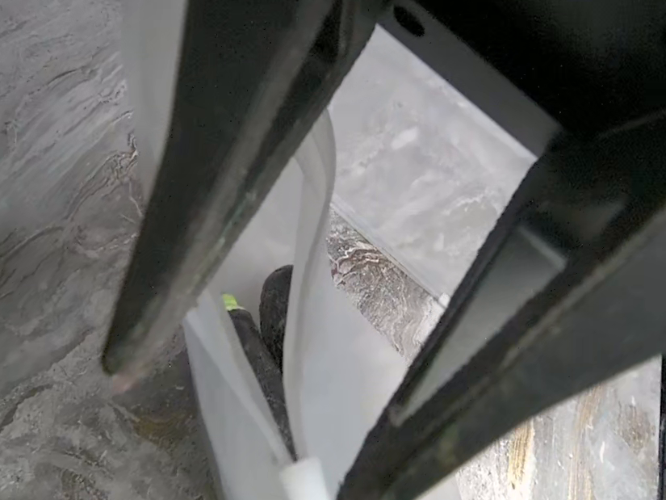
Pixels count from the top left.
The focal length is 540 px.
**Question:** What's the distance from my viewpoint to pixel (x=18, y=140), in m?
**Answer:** The camera is 0.393 metres from pixel (x=18, y=140).

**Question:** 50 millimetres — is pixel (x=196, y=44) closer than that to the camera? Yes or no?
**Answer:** no

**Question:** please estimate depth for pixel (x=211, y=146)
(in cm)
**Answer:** 7.2 centimetres, roughly.

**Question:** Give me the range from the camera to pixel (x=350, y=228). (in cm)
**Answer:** Maybe 41.1 centimetres.

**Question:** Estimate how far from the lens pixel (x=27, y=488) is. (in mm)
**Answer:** Roughly 294 millimetres.

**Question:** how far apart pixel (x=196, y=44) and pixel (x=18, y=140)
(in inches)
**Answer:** Looks like 15.1 inches.

